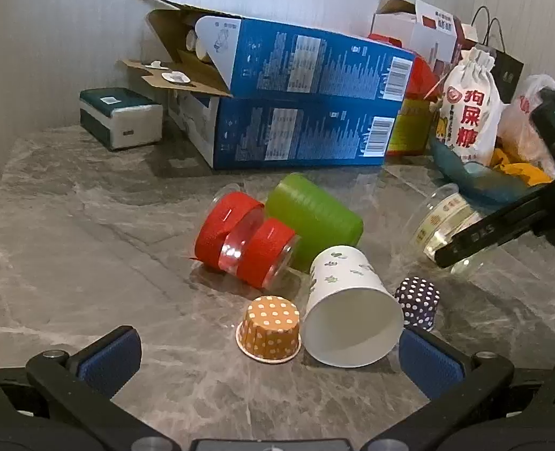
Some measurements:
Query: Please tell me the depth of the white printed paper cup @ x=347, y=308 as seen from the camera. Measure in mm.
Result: 257 mm
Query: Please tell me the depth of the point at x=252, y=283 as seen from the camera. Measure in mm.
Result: 321 mm
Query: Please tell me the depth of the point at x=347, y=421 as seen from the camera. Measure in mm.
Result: 237 mm
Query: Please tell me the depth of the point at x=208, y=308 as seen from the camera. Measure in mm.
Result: 308 mm
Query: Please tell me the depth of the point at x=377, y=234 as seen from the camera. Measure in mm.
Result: 457 mm
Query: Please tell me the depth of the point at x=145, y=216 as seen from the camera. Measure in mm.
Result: 406 mm
